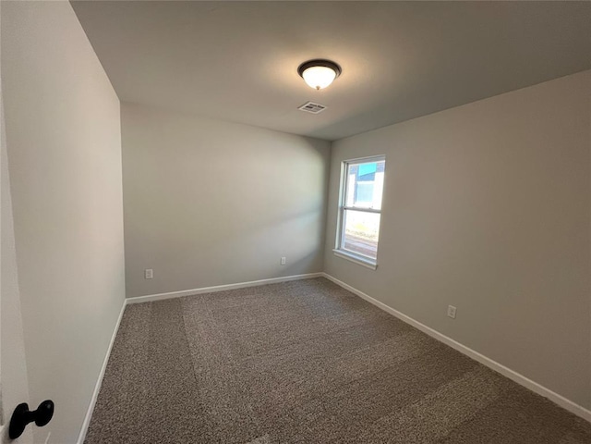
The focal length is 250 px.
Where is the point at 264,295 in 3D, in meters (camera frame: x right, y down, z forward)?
(-0.43, 1.01, 3.40)

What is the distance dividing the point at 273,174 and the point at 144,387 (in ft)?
9.02

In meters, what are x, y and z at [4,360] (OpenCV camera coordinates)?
(-0.52, 0.25, 0.44)

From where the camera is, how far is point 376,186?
340 centimetres

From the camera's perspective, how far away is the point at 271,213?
12.1 feet

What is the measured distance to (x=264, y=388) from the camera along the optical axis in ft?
5.89

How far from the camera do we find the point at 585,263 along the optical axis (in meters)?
1.65

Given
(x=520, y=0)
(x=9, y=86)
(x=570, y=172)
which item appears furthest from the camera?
(x=570, y=172)

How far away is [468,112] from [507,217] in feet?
3.33

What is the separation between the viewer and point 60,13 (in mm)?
1156

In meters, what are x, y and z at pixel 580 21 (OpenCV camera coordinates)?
(1.43, -1.00, 1.24)

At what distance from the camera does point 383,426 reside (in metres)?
1.53

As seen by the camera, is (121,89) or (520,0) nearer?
(520,0)

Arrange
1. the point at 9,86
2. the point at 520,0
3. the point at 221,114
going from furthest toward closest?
the point at 221,114, the point at 520,0, the point at 9,86

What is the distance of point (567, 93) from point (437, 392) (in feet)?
7.57

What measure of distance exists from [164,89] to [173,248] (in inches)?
71.0

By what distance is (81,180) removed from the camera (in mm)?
1440

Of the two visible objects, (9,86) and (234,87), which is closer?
(9,86)

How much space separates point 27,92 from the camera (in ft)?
2.83

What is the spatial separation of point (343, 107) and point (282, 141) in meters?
1.30

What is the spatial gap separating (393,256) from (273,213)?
177 centimetres

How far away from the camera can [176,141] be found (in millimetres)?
2973

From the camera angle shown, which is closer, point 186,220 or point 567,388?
point 567,388
